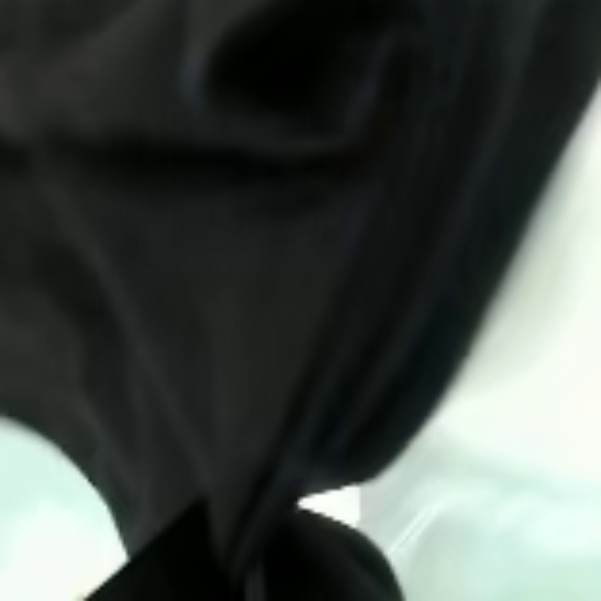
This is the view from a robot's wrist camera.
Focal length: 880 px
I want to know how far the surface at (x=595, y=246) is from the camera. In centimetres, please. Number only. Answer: 20.9
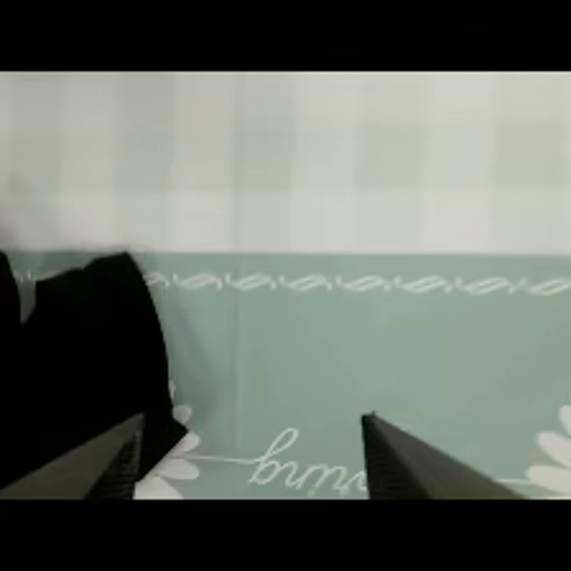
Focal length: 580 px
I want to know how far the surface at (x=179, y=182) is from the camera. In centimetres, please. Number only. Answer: 39.4
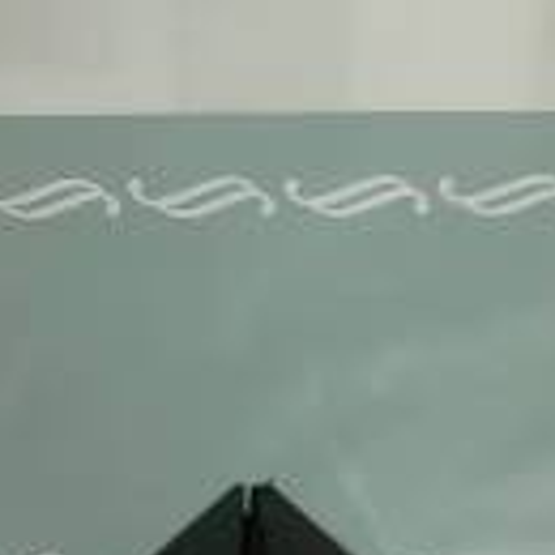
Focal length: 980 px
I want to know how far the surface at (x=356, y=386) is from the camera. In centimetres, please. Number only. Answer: 25.2
